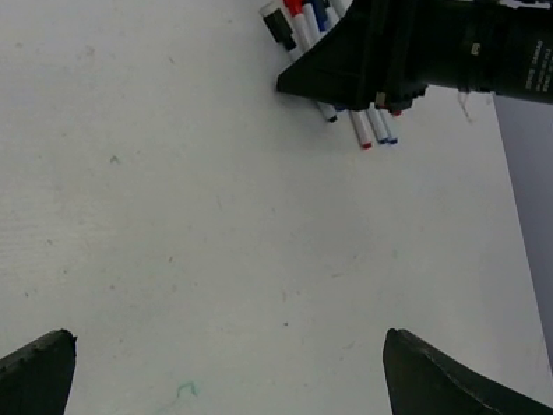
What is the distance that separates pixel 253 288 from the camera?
38.5 cm

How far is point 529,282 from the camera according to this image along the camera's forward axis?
722mm

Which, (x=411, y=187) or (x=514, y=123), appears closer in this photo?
(x=411, y=187)

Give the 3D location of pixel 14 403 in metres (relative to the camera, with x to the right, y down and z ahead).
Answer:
(-0.054, 0.040, 0.107)

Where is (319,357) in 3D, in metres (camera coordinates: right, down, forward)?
(0.033, 0.116, 0.417)

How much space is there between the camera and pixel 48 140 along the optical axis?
304 mm

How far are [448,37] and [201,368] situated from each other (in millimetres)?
264

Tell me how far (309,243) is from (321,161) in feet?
0.251

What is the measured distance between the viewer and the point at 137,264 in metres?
0.326

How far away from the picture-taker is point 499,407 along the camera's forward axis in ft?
0.292

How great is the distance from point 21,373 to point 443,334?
19.68 inches

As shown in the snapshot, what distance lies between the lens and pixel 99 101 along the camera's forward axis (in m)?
0.332

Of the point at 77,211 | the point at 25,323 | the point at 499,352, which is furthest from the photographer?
the point at 499,352

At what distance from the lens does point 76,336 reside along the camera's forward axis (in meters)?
0.290

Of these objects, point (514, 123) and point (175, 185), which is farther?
point (514, 123)

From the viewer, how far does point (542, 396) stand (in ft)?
2.243

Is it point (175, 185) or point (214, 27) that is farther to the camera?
point (214, 27)

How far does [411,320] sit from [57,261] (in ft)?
1.115

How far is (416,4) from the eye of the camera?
14.02 inches

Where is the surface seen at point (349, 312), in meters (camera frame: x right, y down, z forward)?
(0.061, 0.088, 0.453)

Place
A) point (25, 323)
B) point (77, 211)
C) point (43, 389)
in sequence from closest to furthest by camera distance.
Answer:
point (43, 389), point (25, 323), point (77, 211)

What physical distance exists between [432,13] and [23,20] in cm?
24.8
